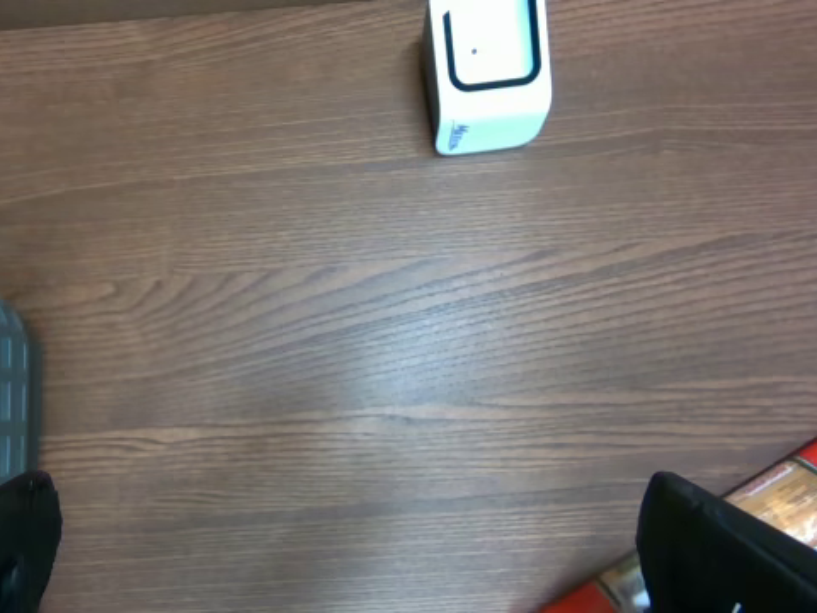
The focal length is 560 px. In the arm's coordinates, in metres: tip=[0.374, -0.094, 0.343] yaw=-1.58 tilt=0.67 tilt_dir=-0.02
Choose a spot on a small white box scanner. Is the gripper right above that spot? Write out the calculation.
Small white box scanner: at (485, 34)
Where the gripper would land: (334, 447)
Gap right in the image ~ 0.114 m
Gap up in the image ~ 0.312 m
Image right, in the arm's axes = (cos(yaw), sin(yaw)) = (cos(-1.58), sin(-1.58)) = (-0.009, -1.000)
Image up, in the arm's axes = (-sin(yaw), cos(yaw)) = (1.000, -0.009)
Move = gap right * image right + gap up * image up = 0.114 * (-0.009, -1.000) + 0.312 * (1.000, -0.009) = (0.311, -0.117) m
Target = tip + move = (0.374, -0.094) + (0.311, -0.117) = (0.685, -0.211) m
Length of the move = sqrt(0.311**2 + (-0.117)**2) = 0.332 m
Lined up (within 0.02 m)? 0.332 >= 0.02, so no
